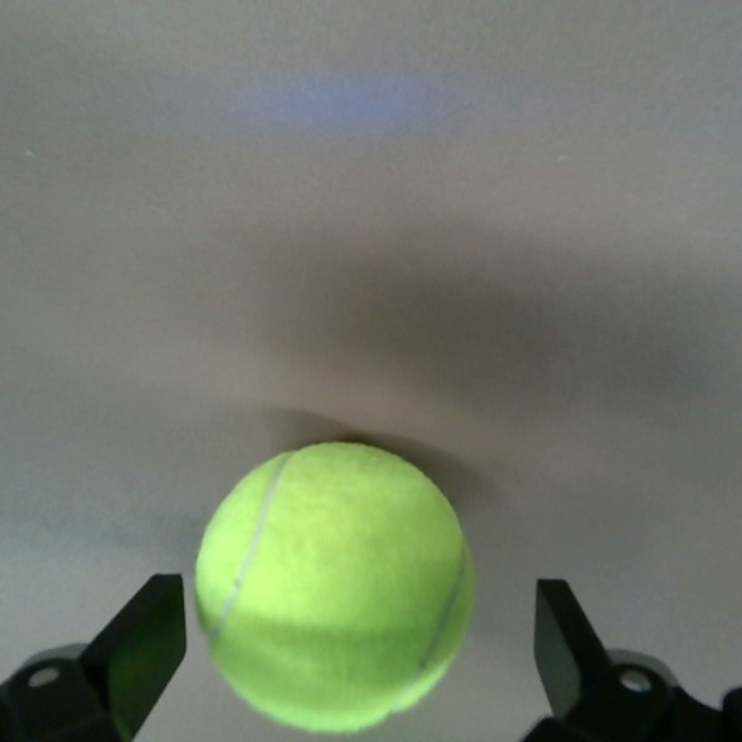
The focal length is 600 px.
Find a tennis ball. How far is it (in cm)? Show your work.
Pixel: (336, 580)
Edges: (204, 630), (464, 544)
Apparent span = √((464 − 204)² + (630 − 544)²) = 274 px
Real span ≈ 6.0 cm
Distance = focal length × real span / apparent span = 600 × 6.0 / 274 = 13.1 cm
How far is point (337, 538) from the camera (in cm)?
12.6
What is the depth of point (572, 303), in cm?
13.5
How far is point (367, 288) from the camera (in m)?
0.134
